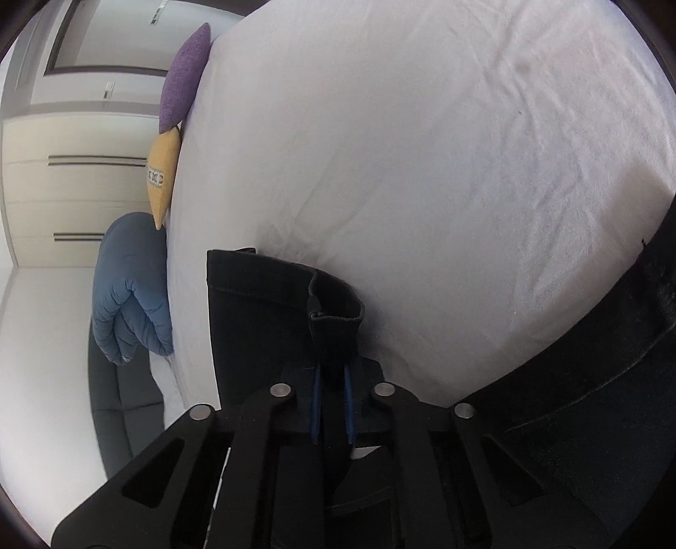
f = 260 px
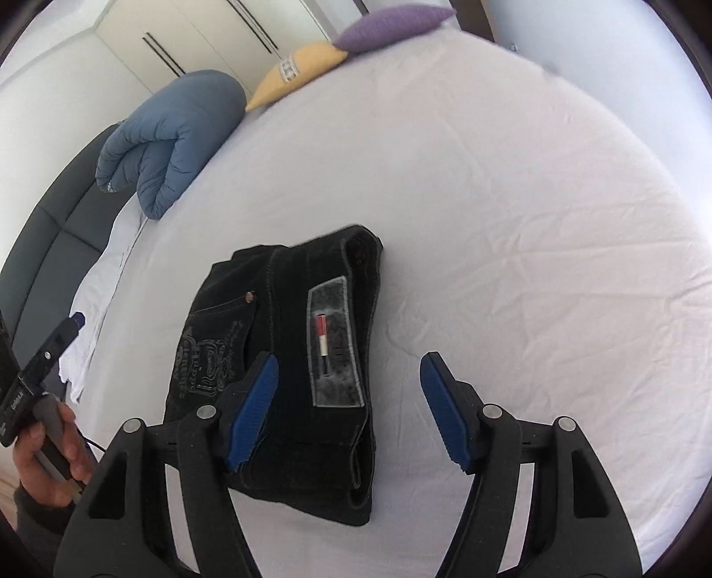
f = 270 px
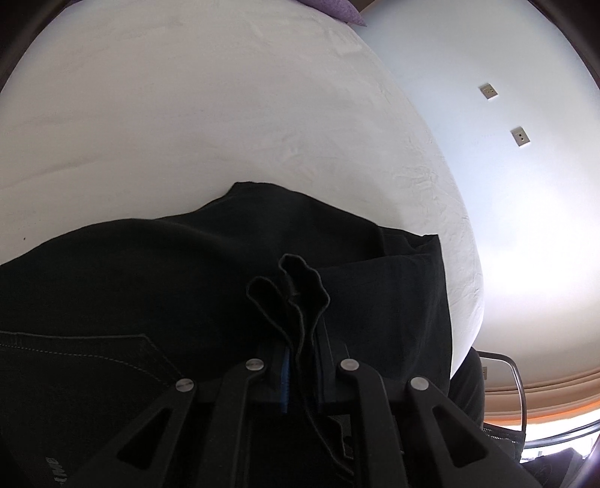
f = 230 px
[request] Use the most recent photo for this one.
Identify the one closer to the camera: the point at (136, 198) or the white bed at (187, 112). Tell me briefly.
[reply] The point at (136, 198).
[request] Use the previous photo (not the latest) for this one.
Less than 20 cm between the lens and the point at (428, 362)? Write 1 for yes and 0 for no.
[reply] 1
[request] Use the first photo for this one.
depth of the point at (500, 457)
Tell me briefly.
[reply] The camera is 4.5 cm from the point at (500, 457).
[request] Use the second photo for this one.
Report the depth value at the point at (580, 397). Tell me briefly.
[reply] 12.2 cm, roughly.
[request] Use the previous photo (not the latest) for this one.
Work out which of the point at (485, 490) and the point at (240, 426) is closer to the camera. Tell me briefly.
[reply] The point at (485, 490) is in front.
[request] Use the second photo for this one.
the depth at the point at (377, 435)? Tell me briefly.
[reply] The camera is 18.6 cm from the point at (377, 435).
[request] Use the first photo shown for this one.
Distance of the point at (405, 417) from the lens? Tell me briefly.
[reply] Its depth is about 6.1 cm.
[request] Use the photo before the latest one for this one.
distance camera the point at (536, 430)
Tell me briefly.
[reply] Its depth is about 6.9 cm.
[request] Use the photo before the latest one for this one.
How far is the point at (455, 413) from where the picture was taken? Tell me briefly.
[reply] The camera is 8.1 cm from the point at (455, 413).
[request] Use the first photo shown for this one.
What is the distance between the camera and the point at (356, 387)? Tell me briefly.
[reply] Estimated at 7.9 cm.
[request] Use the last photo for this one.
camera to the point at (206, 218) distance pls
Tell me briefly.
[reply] 13.1 cm, roughly.
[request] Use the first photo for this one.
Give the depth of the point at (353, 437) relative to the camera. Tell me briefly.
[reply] 6.3 cm.
